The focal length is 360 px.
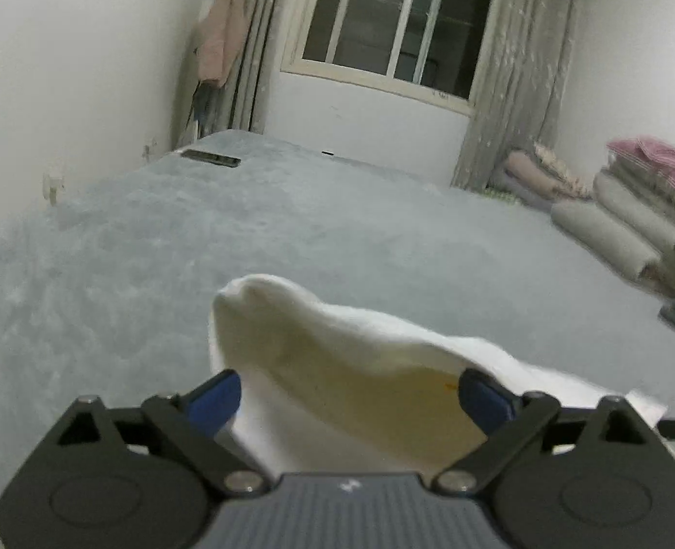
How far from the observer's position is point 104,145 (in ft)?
4.412

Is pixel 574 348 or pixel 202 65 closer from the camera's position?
pixel 574 348

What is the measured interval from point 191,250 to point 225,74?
196.5 centimetres

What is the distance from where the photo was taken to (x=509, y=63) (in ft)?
6.855

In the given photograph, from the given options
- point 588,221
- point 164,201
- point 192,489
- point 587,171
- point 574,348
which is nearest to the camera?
point 192,489

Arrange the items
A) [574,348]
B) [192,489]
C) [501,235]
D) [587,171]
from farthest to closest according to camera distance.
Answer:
[587,171]
[501,235]
[574,348]
[192,489]

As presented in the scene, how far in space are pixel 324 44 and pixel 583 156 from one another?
2.079 meters

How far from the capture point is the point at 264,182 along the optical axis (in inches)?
29.28

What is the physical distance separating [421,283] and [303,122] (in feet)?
7.302

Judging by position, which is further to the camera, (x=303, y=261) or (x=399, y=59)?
(x=399, y=59)

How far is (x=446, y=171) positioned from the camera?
2540 millimetres

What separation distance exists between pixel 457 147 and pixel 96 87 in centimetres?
233.2

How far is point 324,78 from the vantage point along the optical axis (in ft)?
7.390

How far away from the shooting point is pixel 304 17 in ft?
6.807

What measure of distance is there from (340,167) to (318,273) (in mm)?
781

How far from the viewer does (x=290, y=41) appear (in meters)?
2.145

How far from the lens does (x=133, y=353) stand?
0.731 feet

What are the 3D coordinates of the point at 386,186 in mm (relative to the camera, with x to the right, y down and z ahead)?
(138, -249, 995)

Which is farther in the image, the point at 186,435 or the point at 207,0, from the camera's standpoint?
the point at 207,0

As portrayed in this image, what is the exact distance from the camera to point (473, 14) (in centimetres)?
219.6

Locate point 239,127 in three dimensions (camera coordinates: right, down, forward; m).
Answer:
(-0.657, -0.978, 2.218)

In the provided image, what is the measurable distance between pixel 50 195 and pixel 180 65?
1.308 meters

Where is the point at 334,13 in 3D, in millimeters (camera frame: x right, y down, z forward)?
(-42, -1932, 2175)
